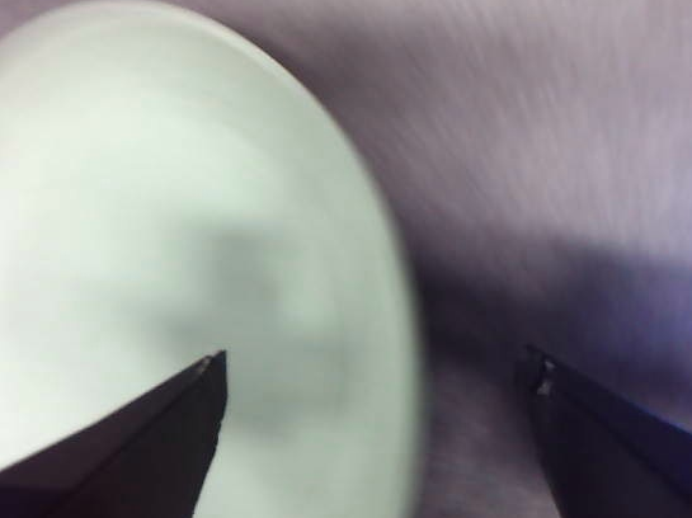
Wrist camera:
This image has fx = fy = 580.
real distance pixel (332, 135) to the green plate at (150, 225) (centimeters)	6.9
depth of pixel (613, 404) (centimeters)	8.7
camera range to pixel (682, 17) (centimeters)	12.5
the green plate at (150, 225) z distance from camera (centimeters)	18.7
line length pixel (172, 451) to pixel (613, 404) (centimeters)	6.8
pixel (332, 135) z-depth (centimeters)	15.9
